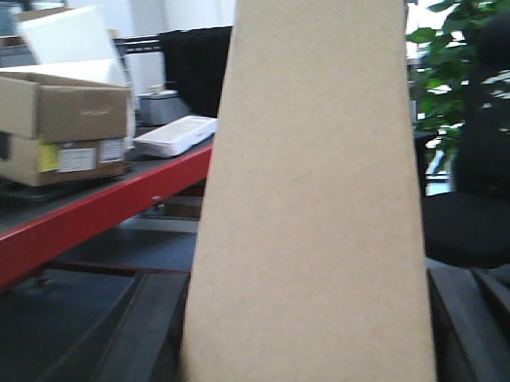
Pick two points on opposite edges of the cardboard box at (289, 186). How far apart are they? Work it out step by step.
Real size ≈ 4.3 cm
Opposite edges: (206, 186), (418, 186)
Apparent size = 418 - 206 = 212 px
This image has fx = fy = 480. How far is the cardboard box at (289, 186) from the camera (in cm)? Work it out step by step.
Depth = focal length * real size / apparent size = 480 * 4.3 / 212 = 9.7 cm
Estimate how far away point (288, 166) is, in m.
0.097
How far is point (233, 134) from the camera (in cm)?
10.0
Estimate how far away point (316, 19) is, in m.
0.107
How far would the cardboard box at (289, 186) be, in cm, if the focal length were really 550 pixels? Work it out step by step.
Depth = focal length * real size / apparent size = 550 * 4.3 / 212 = 11.2 cm
